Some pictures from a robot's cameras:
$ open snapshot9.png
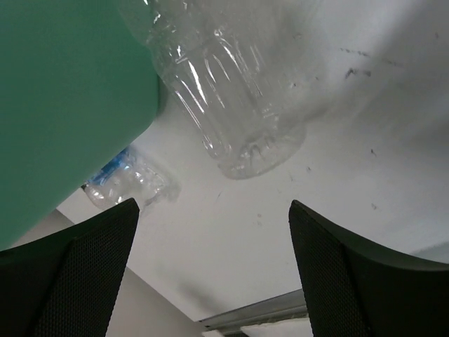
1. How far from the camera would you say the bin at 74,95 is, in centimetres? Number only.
17.0
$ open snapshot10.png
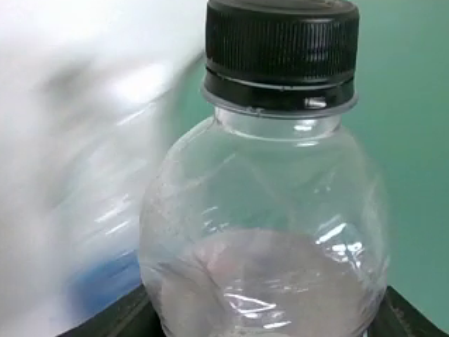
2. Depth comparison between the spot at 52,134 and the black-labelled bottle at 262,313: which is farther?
spot at 52,134
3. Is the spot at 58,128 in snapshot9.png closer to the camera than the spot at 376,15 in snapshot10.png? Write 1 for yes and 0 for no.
1
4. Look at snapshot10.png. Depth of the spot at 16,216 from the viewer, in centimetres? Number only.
26.3
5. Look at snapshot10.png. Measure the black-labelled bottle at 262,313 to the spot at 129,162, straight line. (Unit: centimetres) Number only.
21.6
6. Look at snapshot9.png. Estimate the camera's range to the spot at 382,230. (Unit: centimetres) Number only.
21.8
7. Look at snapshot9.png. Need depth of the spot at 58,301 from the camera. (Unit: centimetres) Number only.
7.9
